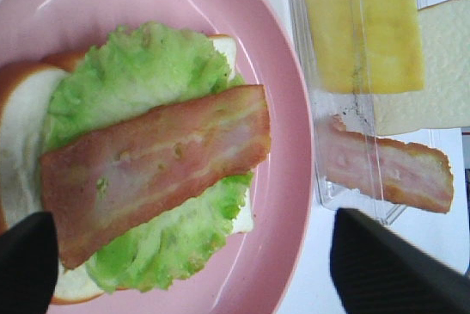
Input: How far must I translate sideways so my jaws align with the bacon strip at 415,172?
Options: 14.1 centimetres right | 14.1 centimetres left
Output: 14.1 centimetres right
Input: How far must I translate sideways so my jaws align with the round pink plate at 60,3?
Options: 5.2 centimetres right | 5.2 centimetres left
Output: 5.2 centimetres left
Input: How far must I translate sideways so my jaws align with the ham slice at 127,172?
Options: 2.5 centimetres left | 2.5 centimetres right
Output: 2.5 centimetres left
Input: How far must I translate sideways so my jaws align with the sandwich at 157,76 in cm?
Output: 1.4 centimetres left.
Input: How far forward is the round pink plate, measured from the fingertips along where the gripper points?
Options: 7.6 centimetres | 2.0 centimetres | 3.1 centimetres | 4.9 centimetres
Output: 7.6 centimetres
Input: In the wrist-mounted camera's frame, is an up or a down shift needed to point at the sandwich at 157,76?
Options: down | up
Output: up
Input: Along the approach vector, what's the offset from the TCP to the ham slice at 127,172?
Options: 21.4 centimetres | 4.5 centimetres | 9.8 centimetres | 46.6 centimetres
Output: 4.5 centimetres
